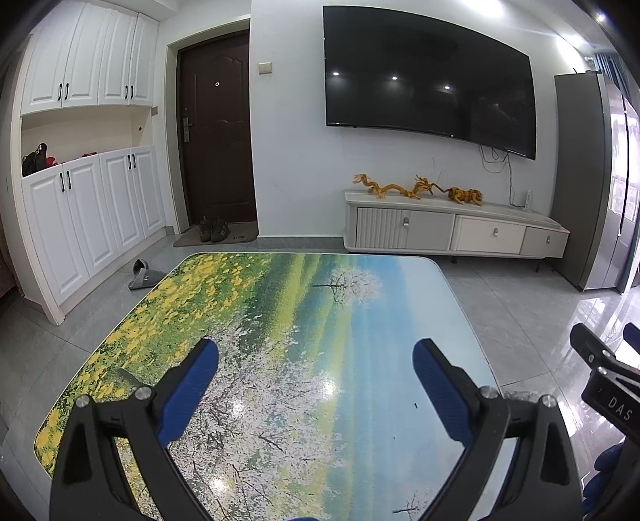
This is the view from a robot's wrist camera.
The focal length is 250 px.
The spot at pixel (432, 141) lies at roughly 134 cm from the camera.
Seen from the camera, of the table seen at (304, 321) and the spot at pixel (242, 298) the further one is the spot at pixel (242, 298).
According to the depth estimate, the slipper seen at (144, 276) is 127 cm from the camera.
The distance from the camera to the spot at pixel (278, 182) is 155 cm.
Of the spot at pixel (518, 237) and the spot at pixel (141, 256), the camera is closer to the spot at pixel (518, 237).
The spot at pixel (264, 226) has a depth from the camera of 171 cm.
